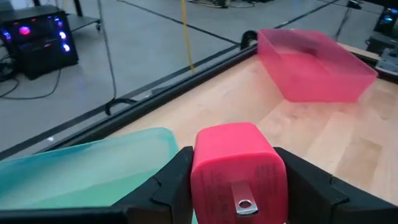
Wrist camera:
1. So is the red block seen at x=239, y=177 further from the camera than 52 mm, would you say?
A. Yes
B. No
A
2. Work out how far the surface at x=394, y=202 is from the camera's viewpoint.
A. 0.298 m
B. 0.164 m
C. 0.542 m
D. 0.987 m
A
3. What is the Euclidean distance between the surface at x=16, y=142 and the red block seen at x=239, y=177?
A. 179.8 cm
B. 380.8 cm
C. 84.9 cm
A
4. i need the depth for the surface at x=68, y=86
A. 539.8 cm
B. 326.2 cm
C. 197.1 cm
C
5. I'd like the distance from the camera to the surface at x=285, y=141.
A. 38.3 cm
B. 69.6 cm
A
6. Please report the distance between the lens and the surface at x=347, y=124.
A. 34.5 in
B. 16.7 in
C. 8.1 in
B
